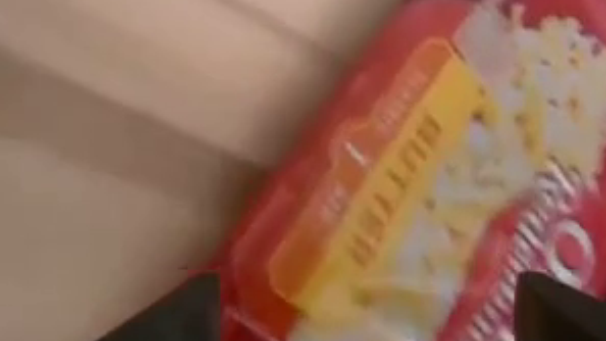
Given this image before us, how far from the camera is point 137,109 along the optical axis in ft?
0.41

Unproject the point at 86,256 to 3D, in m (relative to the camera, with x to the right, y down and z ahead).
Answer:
(-0.041, 0.016, 0.124)

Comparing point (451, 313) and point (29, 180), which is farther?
point (451, 313)

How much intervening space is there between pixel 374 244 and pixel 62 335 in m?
0.06

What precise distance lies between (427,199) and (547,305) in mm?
48

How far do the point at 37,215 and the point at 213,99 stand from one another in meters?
0.04

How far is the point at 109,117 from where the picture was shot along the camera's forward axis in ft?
0.40

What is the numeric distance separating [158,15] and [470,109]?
0.07 metres

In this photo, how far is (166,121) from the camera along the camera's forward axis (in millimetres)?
128

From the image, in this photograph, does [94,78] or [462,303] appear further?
[462,303]

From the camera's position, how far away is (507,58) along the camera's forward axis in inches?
5.74

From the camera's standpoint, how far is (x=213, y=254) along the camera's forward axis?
0.14m

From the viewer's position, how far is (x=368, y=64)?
133 mm

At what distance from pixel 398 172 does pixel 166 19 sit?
2.13 inches

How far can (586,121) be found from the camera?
6.35 inches

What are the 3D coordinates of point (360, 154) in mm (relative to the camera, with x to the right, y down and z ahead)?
(11, -3, 128)

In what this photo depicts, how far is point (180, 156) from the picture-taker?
0.13 metres

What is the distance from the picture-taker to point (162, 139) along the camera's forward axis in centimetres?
12.8

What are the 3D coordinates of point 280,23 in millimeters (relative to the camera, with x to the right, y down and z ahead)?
(-5, -31, 138)

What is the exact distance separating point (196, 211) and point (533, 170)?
0.256ft
